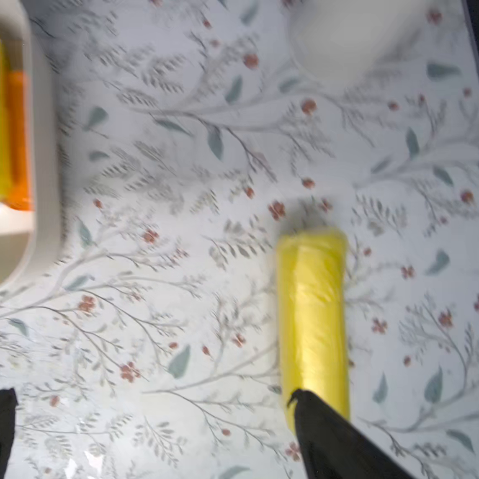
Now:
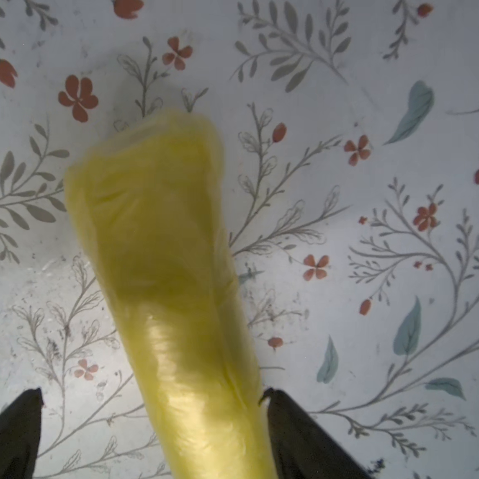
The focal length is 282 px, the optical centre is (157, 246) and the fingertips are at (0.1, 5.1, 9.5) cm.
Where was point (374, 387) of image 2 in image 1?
[410, 419]
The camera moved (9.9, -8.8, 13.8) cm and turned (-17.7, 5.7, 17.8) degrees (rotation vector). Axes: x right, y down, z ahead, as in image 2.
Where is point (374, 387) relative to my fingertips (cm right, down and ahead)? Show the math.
In image 1: (410, 419)
Lens distortion: small
Corrected for the turn = (410, 419) rotated by (17.7, -5.7, -17.8) degrees = (367, 243)
Parallax in y = 243 - 387 = -144 px
Pixels from centre = 243 - 246 = -3 px
Depth = (focal length · move down - pixels from centre · move ahead) / parallax = (282 · (-8.8) - (-3) · 13.8) / (-144) = (-2481.6 - (-41.4)) / (-144) = -2440.2 / (-144) = 16.9 cm
Right of the camera ≈ 13.1 cm
Down from the camera ≈ 7.9 cm
From the fingertips = (right, down, depth) - fingertips = (13.1, 7.9, 16.9) - (0.1, 5.1, 9.5) = (13.0, 2.8, 7.4) cm
Between the fingers? no
